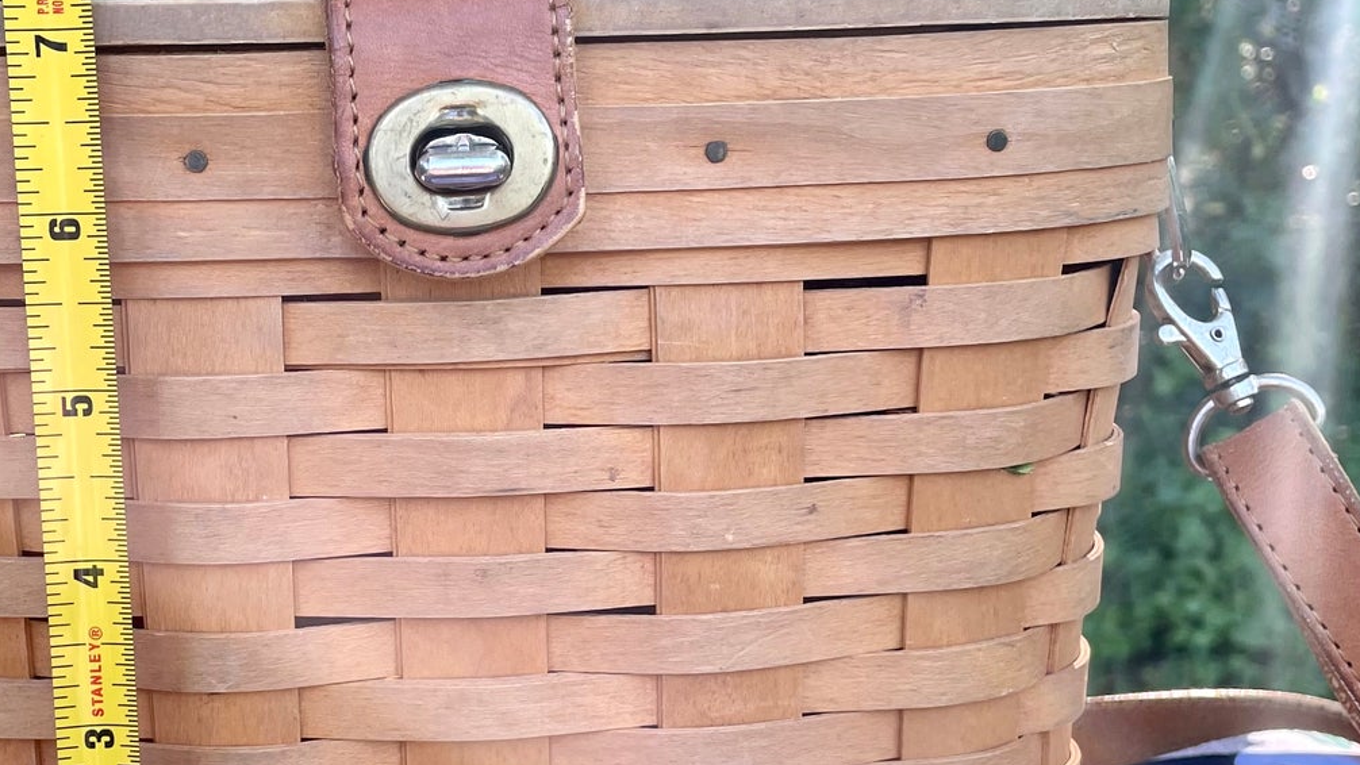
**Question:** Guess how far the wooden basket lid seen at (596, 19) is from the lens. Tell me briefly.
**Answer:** Somewhere near 0.326 m.

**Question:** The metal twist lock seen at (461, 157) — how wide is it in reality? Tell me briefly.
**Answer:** Around 0.026 m across.

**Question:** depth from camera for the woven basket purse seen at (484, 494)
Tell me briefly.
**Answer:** Roughly 0.328 m from the viewpoint.

